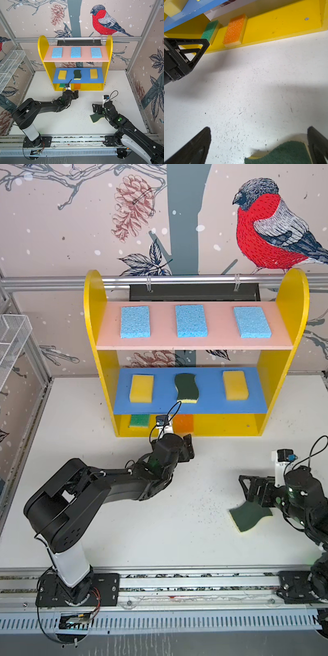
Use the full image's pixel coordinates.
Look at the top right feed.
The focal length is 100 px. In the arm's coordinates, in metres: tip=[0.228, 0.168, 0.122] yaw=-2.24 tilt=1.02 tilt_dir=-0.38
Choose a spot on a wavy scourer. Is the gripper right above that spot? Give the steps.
Wavy scourer: at (283, 152)
Going straight down, the gripper lands at: (283, 131)
Offset right in the picture ~ 0.001 m
Offset up in the picture ~ -0.029 m
Picture right, in the arm's axes = (cos(yaw), sin(yaw)) = (cos(-2.24), sin(-2.24)) = (-0.620, -0.784)
Picture up, in the arm's axes = (-sin(yaw), cos(yaw)) = (0.784, -0.620)
Move = offset right * picture right + offset up * picture up = 0.001 * (-0.620, -0.784) + (-0.029) * (0.784, -0.620) = (-0.023, 0.017) m
Goal = tip + move = (0.228, 0.168) + (-0.023, 0.017) = (0.205, 0.185) m
Distance to move = sqrt((-0.023)**2 + 0.017**2) = 0.029 m
Lined up (within 0.02 m)? 0.029 >= 0.02, so no
